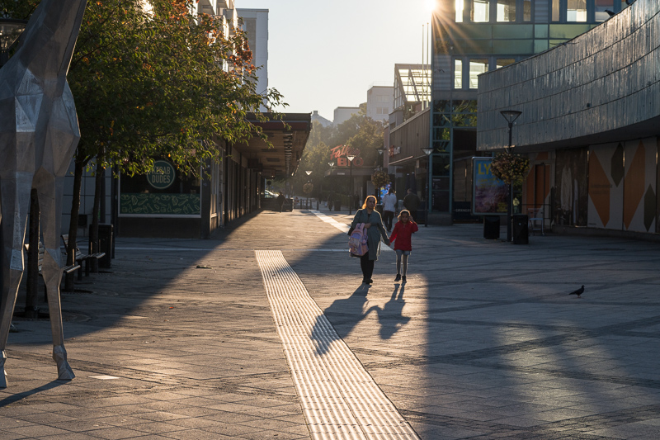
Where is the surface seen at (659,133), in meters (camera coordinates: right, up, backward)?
(9.90, 2.60, -22.98)

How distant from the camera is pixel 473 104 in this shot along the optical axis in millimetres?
40844

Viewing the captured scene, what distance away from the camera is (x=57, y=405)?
478cm

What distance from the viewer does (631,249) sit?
818 inches

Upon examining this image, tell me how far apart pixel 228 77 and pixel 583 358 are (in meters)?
7.48

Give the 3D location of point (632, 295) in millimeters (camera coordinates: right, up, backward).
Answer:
(4455, -1118, -11273)

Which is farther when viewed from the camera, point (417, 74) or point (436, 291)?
point (417, 74)

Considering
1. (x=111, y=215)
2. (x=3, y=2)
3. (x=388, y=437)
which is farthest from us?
(x=111, y=215)

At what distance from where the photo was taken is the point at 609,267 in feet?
52.1

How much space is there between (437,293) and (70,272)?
544cm

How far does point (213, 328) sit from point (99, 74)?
145 inches

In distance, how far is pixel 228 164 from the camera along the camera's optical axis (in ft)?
114

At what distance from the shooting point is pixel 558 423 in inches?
189

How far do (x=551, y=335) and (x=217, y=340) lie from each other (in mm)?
3507

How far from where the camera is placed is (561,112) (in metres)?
26.6

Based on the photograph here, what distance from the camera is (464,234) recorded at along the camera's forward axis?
28562 millimetres

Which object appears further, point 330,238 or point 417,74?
point 417,74

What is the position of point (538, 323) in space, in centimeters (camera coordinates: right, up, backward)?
(244, -121, -895)

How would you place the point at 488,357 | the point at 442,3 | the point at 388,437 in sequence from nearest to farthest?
the point at 388,437
the point at 488,357
the point at 442,3

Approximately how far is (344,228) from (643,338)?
2400 cm

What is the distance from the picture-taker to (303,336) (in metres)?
7.96

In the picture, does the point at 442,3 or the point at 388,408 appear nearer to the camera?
the point at 388,408

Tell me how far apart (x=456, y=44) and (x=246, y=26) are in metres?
37.8
